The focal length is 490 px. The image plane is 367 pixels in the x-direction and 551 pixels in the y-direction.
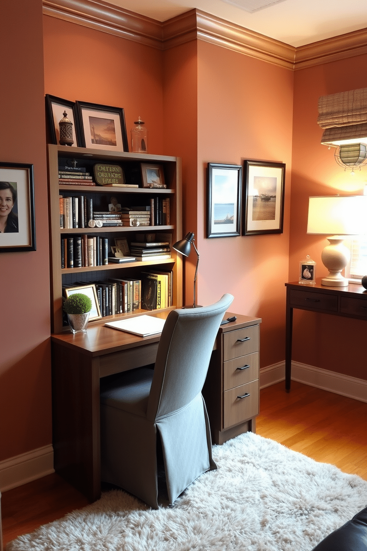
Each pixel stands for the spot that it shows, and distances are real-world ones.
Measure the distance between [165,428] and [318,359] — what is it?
203cm

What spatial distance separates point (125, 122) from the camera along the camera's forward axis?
3197 mm

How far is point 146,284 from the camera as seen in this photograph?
3283mm

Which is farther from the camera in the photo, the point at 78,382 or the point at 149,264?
the point at 149,264

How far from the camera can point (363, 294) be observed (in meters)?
3.20

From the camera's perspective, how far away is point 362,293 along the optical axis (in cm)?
323

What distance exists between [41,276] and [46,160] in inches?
23.9

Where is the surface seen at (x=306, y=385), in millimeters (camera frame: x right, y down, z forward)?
(1010, 898, 3980)

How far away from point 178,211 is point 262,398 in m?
1.57

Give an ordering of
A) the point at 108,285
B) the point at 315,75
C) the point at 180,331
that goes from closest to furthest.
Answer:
the point at 180,331 < the point at 108,285 < the point at 315,75

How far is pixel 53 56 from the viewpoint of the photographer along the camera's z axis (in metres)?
2.83

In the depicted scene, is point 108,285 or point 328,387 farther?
point 328,387

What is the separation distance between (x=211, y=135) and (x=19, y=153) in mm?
1379

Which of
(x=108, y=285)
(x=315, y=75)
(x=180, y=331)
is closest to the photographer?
(x=180, y=331)

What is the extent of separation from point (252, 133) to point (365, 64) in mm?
904

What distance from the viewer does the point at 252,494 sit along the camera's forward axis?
7.86 feet

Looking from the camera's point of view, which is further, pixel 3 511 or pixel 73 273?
pixel 73 273

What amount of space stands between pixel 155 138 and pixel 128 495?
229cm

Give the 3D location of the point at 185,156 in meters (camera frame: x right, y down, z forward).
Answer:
(0.02, -0.80, 3.29)

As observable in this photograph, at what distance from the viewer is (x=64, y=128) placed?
2676 mm

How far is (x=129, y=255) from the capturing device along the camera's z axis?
3.20 m

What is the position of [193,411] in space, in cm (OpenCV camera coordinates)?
(5, 70, 250)

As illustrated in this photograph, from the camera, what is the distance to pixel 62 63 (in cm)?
288
